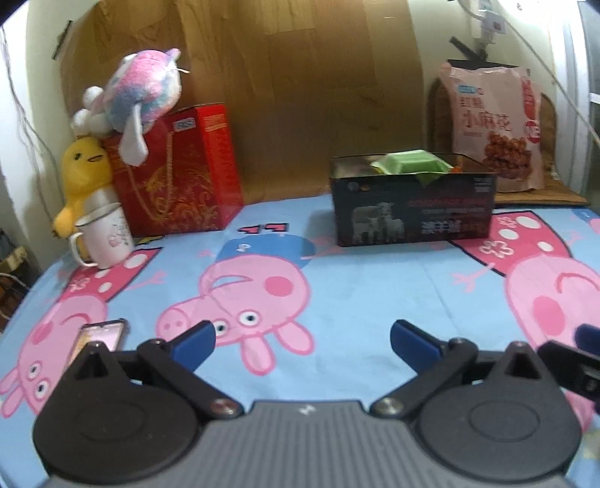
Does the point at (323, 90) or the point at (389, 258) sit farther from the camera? The point at (323, 90).
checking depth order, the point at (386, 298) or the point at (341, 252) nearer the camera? The point at (386, 298).
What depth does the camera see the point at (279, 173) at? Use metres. About 0.506 m.
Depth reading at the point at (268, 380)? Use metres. About 0.188 m.
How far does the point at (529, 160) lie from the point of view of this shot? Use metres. About 0.365 m.
